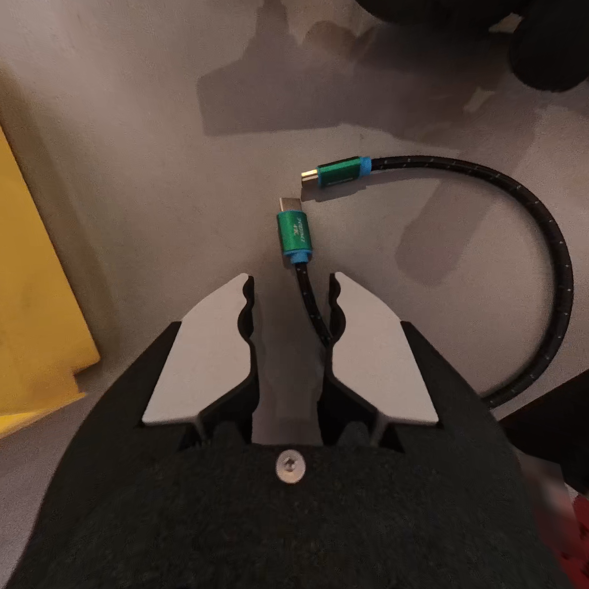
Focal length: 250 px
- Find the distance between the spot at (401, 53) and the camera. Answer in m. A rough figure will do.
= 0.17
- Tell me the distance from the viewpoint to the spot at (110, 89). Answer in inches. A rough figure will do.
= 7
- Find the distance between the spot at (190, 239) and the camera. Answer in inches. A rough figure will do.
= 6
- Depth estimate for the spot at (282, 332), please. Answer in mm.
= 157
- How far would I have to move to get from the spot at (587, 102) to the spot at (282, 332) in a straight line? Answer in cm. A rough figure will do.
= 24
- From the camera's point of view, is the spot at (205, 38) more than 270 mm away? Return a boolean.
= false
